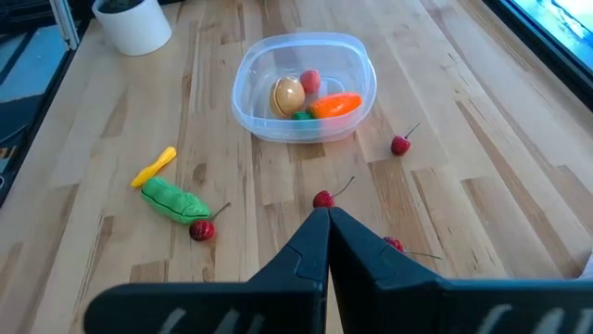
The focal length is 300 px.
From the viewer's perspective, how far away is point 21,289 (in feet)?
1.02

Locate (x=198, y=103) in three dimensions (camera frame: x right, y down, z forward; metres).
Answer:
(-0.150, -0.098, 0.448)

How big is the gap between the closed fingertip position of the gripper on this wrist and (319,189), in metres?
0.23

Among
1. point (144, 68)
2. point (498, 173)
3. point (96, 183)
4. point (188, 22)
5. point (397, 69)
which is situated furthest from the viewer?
point (188, 22)

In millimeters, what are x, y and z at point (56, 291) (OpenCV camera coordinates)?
(-249, 126, 307)

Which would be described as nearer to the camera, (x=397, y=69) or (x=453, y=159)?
(x=453, y=159)

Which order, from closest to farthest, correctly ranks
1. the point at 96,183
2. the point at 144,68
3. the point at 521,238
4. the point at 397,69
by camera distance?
1. the point at 521,238
2. the point at 96,183
3. the point at 397,69
4. the point at 144,68

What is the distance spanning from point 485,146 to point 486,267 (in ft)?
0.48

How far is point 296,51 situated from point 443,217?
0.969 feet

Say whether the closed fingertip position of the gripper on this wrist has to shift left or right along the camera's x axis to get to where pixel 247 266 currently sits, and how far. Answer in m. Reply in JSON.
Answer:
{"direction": "left", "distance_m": 0.063}

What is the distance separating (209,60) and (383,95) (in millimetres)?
295

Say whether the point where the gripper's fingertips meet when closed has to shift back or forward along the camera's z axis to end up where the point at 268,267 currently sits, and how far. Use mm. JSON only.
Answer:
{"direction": "back", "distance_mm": 45}

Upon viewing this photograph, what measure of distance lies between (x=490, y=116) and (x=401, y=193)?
16.5 centimetres

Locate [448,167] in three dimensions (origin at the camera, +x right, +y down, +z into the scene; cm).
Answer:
(16.8, -0.2, 33.9)

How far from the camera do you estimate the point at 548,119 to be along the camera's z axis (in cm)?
36.3

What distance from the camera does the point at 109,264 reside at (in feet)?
1.04

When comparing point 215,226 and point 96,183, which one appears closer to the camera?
point 215,226

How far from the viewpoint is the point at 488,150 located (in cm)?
34.6

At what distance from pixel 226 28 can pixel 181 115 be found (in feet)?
0.75

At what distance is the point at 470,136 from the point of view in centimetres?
36.0

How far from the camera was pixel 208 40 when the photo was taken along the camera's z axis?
54.7cm

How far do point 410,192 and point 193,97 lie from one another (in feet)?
1.11

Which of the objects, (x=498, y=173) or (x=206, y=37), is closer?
(x=498, y=173)

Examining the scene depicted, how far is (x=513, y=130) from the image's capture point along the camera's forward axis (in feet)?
1.18

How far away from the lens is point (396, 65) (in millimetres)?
448

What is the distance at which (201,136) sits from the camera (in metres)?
0.41

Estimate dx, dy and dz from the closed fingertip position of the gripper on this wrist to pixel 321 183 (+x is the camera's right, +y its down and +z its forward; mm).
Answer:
(14, -3, 236)
